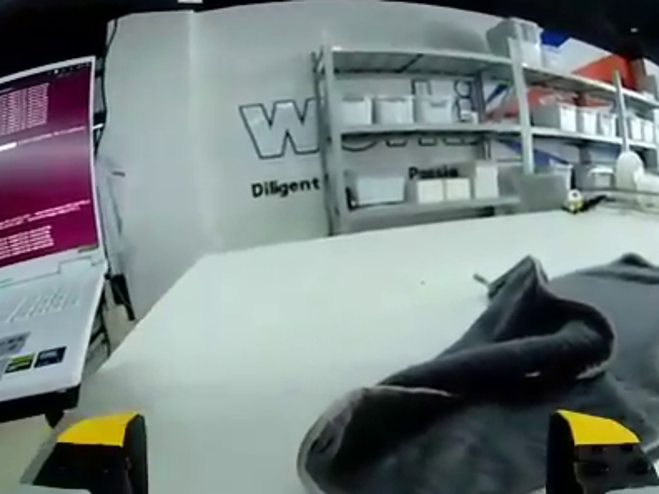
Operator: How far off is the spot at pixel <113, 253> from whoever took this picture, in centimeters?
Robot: approx. 211.0 cm
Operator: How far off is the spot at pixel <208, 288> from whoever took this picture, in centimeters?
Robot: approx. 68.7 cm
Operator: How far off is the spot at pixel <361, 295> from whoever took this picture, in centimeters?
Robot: approx. 54.6 cm
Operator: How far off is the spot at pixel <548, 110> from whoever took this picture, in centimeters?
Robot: approx. 261.0 cm
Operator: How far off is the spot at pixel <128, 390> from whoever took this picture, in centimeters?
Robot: approx. 31.4 cm
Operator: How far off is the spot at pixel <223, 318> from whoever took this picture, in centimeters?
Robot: approx. 50.6 cm
